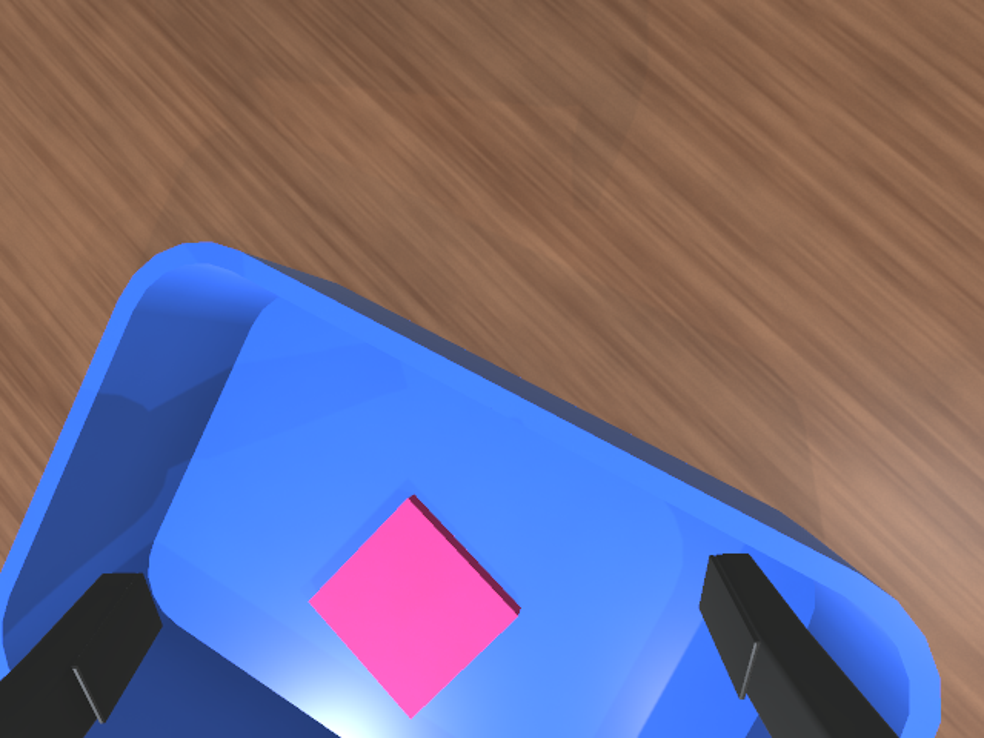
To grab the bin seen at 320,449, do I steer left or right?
left
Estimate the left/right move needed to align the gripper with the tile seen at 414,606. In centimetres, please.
1.8 cm to the left
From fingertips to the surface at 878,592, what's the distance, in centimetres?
12.0 cm
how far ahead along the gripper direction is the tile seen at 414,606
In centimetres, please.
8.9 cm
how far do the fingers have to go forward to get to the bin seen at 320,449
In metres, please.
0.132 m
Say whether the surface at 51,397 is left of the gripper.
yes
